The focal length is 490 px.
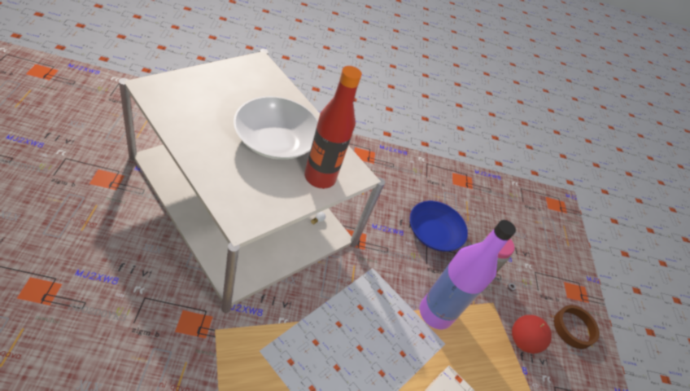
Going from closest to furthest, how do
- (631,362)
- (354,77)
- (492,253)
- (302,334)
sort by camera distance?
1. (354,77)
2. (492,253)
3. (302,334)
4. (631,362)

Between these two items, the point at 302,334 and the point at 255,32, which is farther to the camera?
the point at 255,32

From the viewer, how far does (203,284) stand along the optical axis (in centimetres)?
92.5

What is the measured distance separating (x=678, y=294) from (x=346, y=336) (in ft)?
6.099

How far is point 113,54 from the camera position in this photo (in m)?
2.213

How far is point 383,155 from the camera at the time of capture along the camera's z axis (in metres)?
1.273

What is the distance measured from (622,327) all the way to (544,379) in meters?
1.182

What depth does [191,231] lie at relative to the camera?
0.977 meters

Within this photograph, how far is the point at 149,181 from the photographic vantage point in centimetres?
103.4

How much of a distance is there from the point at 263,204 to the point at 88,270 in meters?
0.359

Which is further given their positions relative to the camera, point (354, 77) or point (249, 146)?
point (249, 146)

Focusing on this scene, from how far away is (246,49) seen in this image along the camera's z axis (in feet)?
8.125

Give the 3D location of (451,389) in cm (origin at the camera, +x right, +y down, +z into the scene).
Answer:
(18.3, 33.1, 83.7)

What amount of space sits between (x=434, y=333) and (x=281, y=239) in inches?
14.20

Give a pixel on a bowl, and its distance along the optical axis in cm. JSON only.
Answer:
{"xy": [438, 226], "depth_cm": 115.6}

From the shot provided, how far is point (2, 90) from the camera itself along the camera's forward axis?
43.61 inches

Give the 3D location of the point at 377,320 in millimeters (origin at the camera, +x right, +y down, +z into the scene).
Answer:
(65, 246, 964)

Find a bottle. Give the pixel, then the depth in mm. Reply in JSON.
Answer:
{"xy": [334, 132], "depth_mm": 766}

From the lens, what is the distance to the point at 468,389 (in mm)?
844
